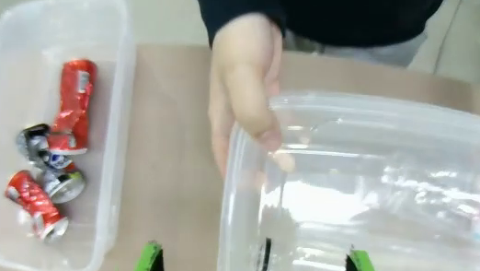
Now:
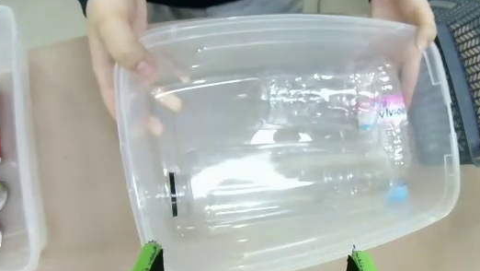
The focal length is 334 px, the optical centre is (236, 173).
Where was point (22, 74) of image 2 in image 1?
[127, 70]
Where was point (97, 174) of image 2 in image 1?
[182, 192]
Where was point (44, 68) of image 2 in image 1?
[151, 68]
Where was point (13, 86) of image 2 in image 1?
[114, 79]
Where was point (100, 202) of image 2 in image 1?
[179, 220]
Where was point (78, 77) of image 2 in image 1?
[185, 88]
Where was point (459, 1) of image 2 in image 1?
out of view
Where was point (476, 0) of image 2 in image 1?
out of view
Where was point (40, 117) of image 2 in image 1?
[137, 118]
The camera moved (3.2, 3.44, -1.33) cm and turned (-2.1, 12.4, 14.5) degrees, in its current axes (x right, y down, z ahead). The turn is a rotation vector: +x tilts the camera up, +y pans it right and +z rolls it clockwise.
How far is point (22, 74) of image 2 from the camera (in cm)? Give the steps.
Match in image 1: (127, 70)
Lens distortion: too large to triangulate
Estimated depth ≈ 35.0 cm
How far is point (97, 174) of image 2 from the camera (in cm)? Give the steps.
Match in image 1: (182, 192)
Lens distortion: too large to triangulate
Estimated depth ≈ 40.4 cm
